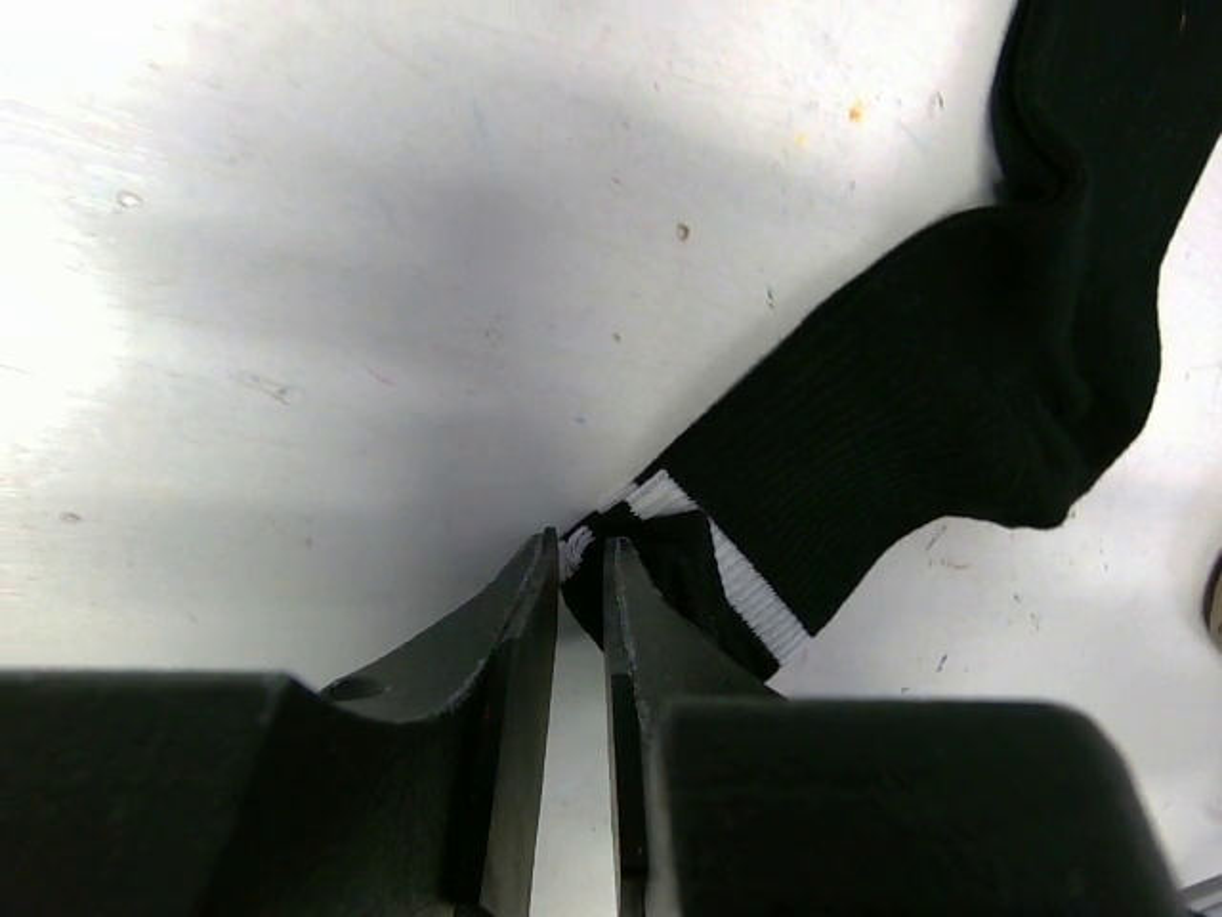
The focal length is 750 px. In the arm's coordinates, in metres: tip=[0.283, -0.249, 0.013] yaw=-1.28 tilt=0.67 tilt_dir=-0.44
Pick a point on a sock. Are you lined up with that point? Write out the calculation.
Sock: at (917, 423)
Spot straight below the gripper: (568, 541)
Gap right in the image ~ 0.084 m
Gap up in the image ~ 0.017 m
Image right, in the arm's axes = (cos(yaw), sin(yaw)) = (cos(-1.28), sin(-1.28)) = (0.287, -0.958)
Image up, in the arm's axes = (-sin(yaw), cos(yaw)) = (0.958, 0.287)
Move = gap right * image right + gap up * image up = 0.084 * (0.287, -0.958) + 0.017 * (0.958, 0.287) = (0.040, -0.076) m
Target = tip + move = (0.283, -0.249) + (0.040, -0.076) = (0.323, -0.325) m
Length of the move = sqrt(0.040**2 + (-0.076)**2) = 0.086 m
Lined up (within 0.02 m)? 0.086 >= 0.02, so no
